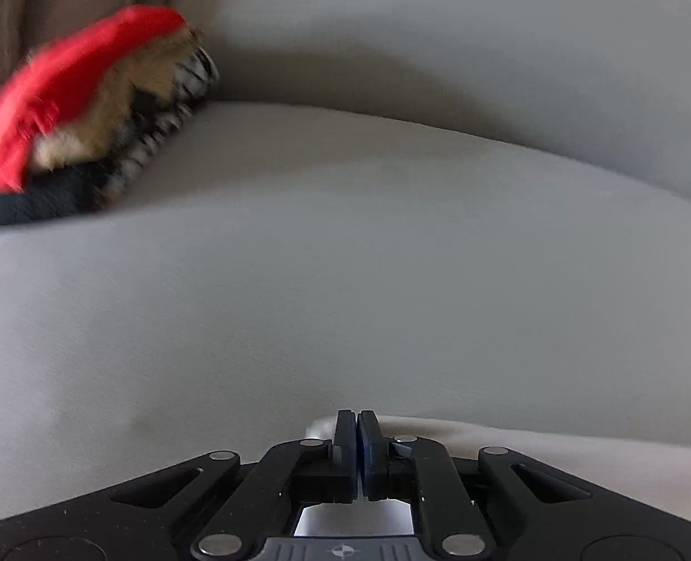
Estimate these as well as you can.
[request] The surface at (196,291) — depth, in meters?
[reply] Estimated at 0.20 m.
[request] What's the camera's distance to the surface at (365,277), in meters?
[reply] That's 0.20 m.
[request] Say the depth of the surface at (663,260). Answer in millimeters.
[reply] 224 mm or so.
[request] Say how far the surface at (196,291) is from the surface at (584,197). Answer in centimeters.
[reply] ~28 cm
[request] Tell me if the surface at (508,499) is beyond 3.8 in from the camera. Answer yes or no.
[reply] No.
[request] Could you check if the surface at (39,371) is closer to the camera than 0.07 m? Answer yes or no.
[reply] No.
